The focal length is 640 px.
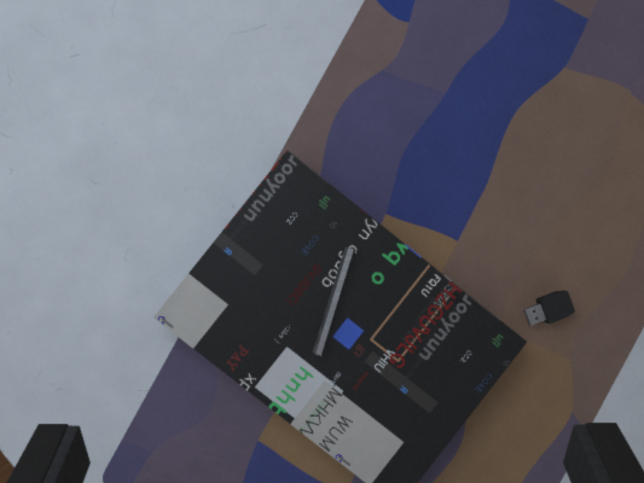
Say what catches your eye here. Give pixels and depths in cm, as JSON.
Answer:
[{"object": "book", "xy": [378, 341], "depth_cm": 42.4}, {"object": "plug", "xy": [550, 308], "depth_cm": 44.8}]

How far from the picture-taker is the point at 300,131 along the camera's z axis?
44.8 cm

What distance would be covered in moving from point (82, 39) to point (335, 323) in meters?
0.261

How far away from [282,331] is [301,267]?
4.4cm

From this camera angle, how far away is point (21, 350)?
43.3cm

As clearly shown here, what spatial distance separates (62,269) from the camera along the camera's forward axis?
43.6 cm

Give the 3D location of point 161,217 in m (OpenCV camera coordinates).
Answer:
(-0.112, -0.016, 0.441)

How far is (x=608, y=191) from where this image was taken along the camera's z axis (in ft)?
1.515

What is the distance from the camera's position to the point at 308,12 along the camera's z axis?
0.450 metres

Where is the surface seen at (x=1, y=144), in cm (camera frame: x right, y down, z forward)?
(-22.0, -6.7, 43.5)

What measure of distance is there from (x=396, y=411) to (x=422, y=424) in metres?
0.019

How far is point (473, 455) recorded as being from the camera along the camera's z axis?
1.485ft

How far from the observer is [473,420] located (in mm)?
453

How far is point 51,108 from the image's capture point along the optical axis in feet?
1.434
